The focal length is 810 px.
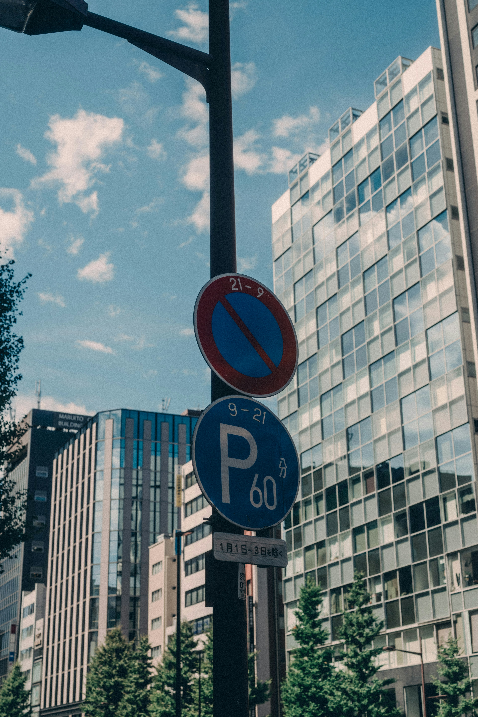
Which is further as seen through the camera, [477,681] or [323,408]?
[323,408]

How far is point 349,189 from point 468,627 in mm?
30377

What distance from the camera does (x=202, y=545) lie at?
7750 centimetres

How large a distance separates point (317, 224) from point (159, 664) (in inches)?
1325

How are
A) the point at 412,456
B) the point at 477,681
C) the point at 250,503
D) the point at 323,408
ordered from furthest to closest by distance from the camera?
1. the point at 323,408
2. the point at 412,456
3. the point at 477,681
4. the point at 250,503

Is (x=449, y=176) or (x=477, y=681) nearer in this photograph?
(x=477, y=681)

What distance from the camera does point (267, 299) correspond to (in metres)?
4.61

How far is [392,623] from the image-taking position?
150ft

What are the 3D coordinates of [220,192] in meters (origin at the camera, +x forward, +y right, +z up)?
(4.96, -0.11, 1.01)

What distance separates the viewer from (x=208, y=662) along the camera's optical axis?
51.9m

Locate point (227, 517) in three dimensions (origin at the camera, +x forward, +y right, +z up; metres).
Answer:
(3.92, -0.05, -0.77)

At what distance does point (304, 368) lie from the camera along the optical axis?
194 feet

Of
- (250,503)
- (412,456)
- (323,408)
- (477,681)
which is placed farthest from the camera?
(323,408)

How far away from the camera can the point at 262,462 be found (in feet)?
13.6

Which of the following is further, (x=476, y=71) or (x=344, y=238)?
(x=344, y=238)

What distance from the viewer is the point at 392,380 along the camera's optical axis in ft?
159

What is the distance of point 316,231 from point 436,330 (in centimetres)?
1814

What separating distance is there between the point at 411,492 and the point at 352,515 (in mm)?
6171

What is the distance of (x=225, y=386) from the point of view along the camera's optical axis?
14.4ft

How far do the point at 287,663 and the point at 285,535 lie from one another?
341 inches

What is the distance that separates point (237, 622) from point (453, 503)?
4002 centimetres

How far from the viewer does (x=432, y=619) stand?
4241 cm

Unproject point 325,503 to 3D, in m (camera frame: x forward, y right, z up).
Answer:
(53.62, 5.72, -9.52)
